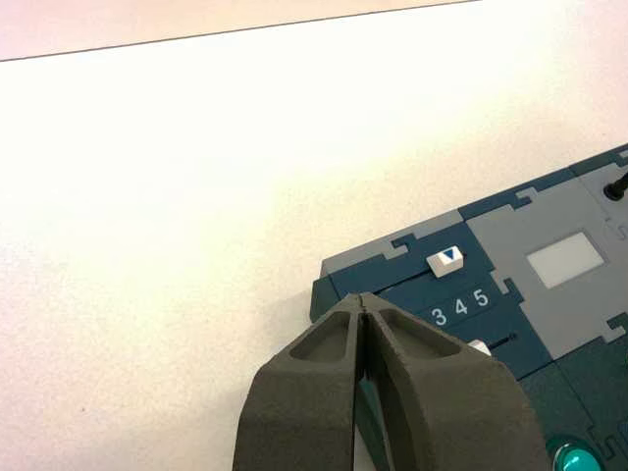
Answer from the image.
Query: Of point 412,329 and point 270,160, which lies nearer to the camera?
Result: point 412,329
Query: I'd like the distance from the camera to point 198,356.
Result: roughly 30.6 cm
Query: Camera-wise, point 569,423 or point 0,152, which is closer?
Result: point 569,423
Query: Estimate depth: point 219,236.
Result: roughly 34.9 cm
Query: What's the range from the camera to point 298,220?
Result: roughly 36.0 cm
